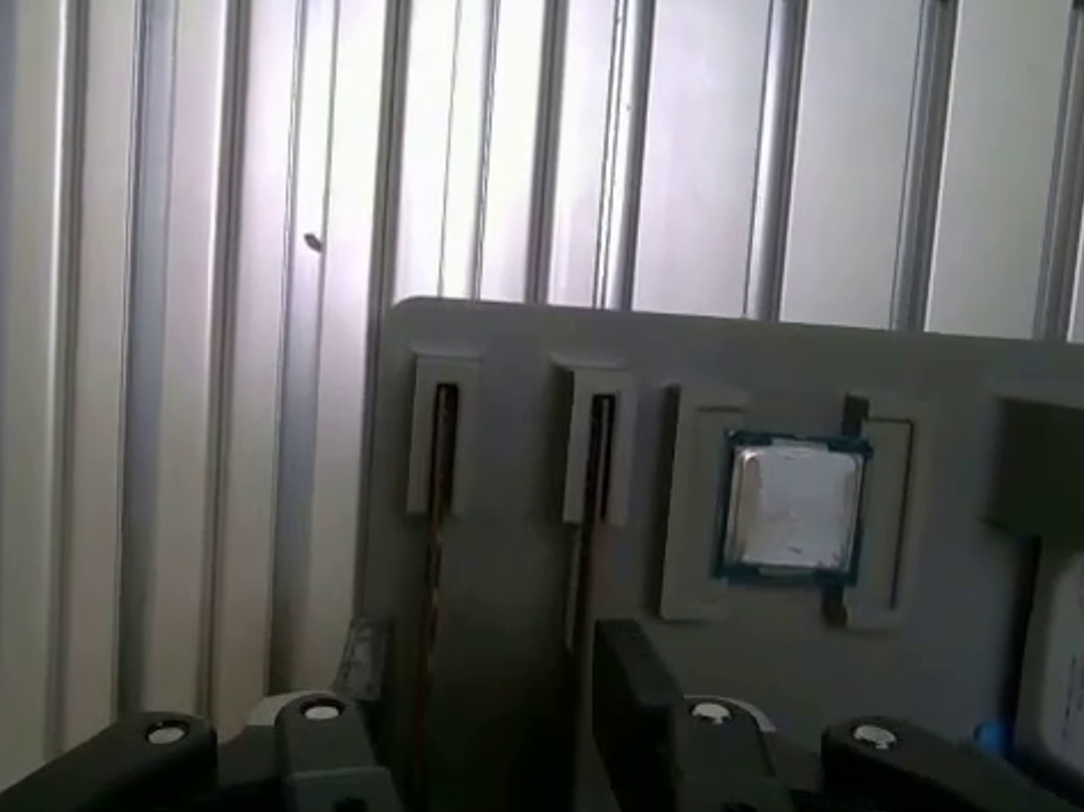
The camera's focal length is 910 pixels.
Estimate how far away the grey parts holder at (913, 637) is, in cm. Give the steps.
Real size ≈ 17.3 cm
Edge pixels: (362, 580), (1024, 627)
Size in pixels = √((1024 − 362)² + (627 − 580)²) = 664 px
Depth = focal length × real size / size in pixels = 910 × 17.3 / 664 = 23.7 cm
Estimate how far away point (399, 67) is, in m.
0.23
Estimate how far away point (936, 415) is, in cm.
22.9
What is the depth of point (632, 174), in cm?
23.0
